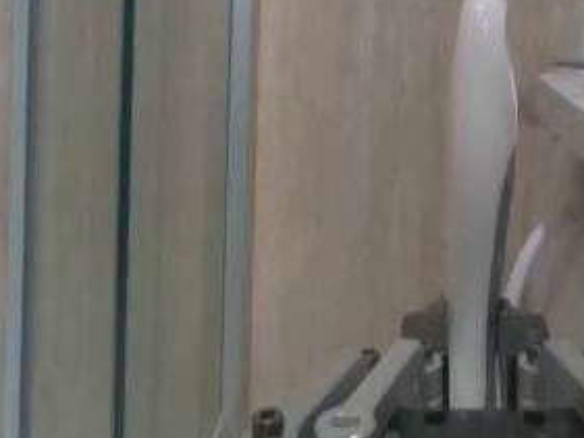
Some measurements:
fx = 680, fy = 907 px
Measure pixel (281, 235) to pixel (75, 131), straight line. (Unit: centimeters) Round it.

45

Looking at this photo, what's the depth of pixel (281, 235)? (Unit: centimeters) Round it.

91

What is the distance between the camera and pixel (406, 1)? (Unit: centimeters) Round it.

87

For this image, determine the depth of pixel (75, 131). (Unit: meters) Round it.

0.48

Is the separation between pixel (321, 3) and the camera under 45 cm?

no

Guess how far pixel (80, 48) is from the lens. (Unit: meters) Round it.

0.48

